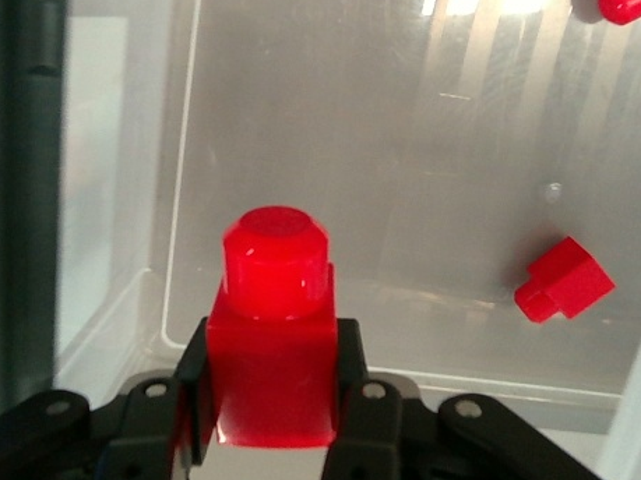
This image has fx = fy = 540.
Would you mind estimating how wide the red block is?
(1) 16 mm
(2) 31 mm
(2)

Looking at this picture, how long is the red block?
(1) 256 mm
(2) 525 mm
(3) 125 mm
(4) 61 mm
(4)

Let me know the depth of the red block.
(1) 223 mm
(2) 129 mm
(2)

